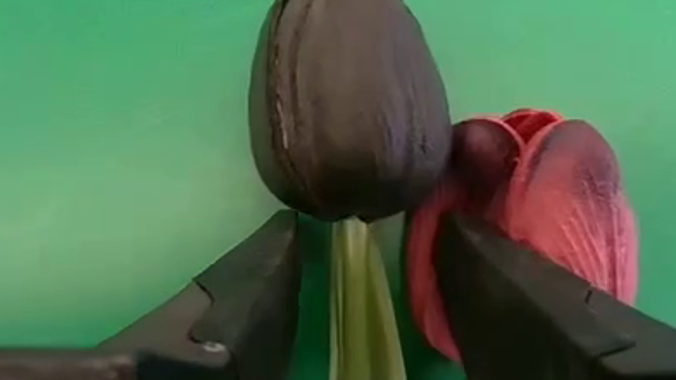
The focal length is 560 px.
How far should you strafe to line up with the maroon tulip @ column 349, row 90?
left 0.3 centimeters
